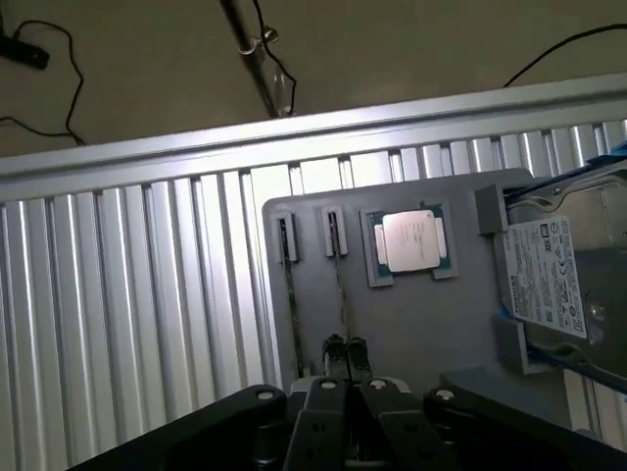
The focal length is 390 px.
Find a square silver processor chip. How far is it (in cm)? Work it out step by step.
Pixel: (409, 231)
Endpoints: (405, 212), (412, 270)
Span in the image = √((412 − 405)² + (270 − 212)²) = 58 px
Physical span ≈ 4.1 cm
Depth = focal length × physical span / span in the image = 390 × 4.1 / 58 = 27.6 cm
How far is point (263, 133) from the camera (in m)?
0.30
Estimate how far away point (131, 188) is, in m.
0.31
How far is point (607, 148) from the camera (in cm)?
29.8
